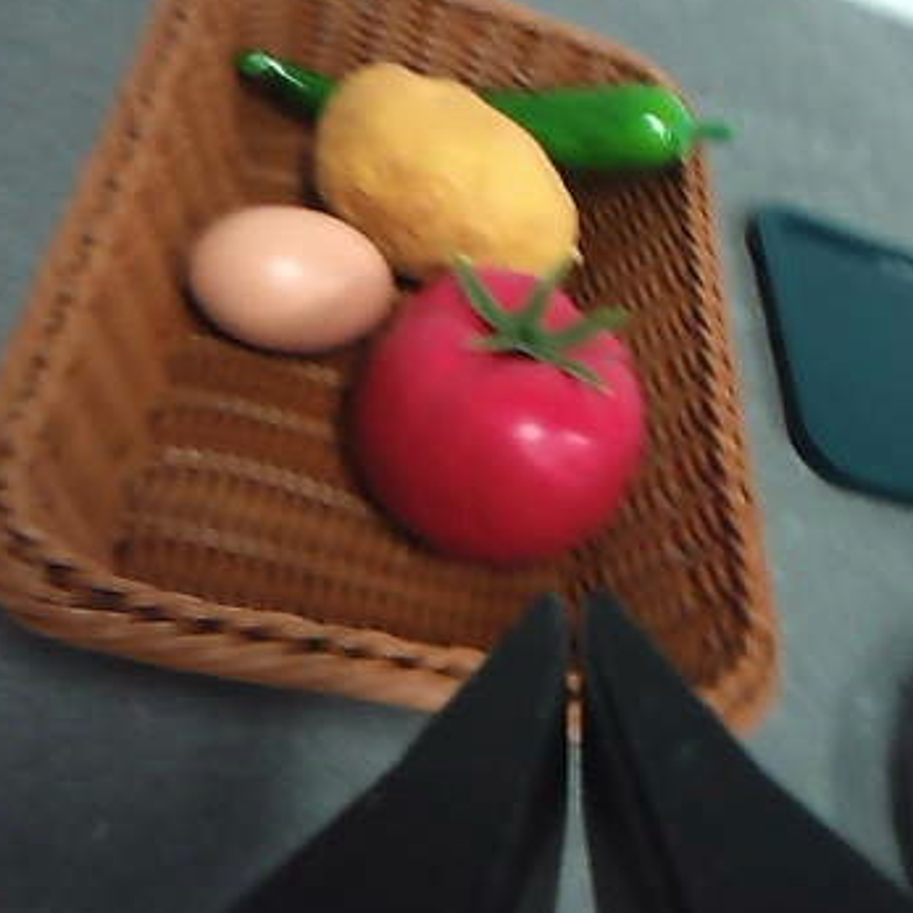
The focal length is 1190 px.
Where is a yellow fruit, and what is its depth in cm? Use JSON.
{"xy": [445, 174], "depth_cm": 37.4}
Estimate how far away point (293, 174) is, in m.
0.426
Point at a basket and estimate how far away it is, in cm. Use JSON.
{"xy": [80, 501], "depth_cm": 28.7}
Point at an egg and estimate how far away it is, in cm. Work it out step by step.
Position in the image: (290, 274)
Edges: (185, 280), (393, 280)
Span in pixels = 393 − 185 = 208 px
Physical span ≈ 6.0 cm
Depth = focal length × physical span / span in pixels = 1190 × 6.0 / 208 = 34.3 cm
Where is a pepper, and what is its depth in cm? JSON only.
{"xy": [595, 119], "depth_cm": 43.3}
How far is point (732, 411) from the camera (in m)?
0.359
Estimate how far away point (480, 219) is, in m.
0.377
